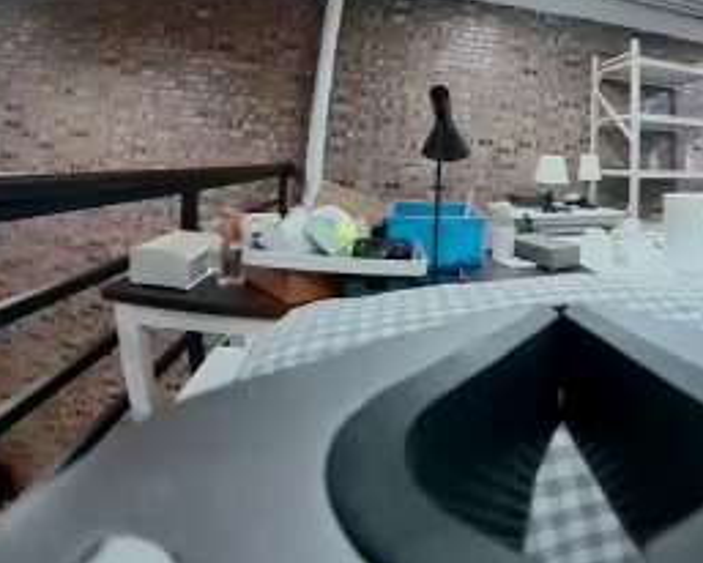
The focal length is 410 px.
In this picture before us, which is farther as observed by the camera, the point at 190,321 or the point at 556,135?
the point at 556,135

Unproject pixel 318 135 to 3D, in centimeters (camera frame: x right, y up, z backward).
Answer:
(-26.5, 96.4, -287.8)

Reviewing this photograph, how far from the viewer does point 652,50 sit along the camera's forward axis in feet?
8.31

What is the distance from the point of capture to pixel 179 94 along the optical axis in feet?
10.03

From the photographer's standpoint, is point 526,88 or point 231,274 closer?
point 231,274

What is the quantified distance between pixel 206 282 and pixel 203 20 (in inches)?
106.63

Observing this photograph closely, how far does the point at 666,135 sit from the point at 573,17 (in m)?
1.38

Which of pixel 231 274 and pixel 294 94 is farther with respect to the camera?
pixel 294 94

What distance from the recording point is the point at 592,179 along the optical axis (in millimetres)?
2347

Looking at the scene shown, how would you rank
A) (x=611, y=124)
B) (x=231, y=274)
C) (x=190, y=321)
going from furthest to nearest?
1. (x=611, y=124)
2. (x=231, y=274)
3. (x=190, y=321)

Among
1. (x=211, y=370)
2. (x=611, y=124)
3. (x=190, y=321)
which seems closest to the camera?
(x=211, y=370)

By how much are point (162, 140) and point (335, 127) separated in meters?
1.30

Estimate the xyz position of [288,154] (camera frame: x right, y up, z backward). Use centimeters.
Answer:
(-48.4, 87.2, -308.7)

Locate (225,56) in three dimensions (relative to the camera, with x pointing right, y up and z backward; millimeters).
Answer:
(-1039, 1535, -2952)

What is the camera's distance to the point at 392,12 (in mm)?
2728

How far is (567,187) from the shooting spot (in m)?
2.95

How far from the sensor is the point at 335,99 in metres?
2.94

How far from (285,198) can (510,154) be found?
1663 millimetres

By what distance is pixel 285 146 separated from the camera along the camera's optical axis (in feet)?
10.09

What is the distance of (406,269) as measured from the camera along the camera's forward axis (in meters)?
0.93

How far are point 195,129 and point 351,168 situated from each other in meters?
1.18

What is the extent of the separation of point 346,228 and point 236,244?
12.43 inches

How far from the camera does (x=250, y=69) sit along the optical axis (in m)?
2.96
